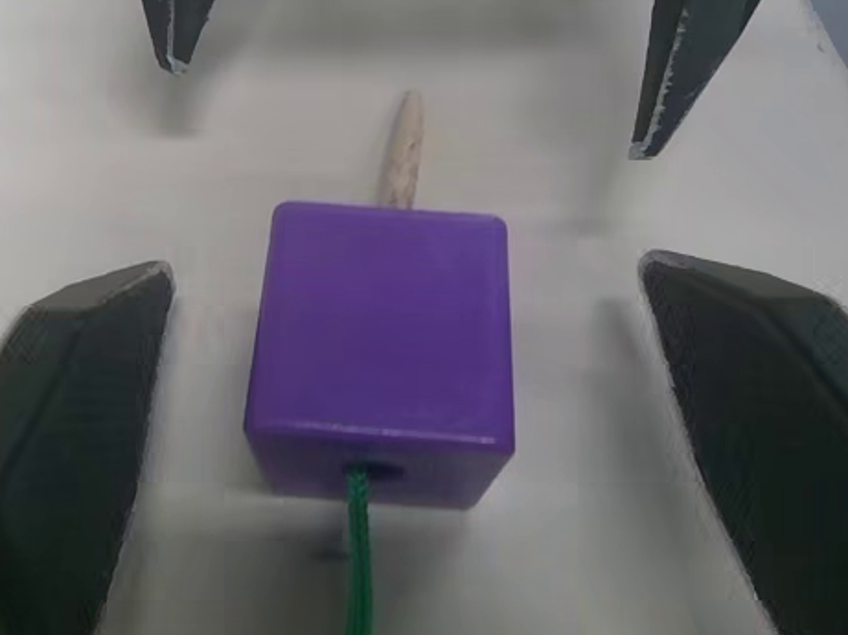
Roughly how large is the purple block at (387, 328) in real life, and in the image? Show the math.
Physical size: about 3.6 cm
Endpoints: (374, 500), (397, 209)
Apparent size = sqrt((397 - 374)^2 + (500 - 209)^2) = 292 px
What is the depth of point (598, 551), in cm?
9.0
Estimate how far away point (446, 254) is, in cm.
8.7
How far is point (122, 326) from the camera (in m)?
0.086
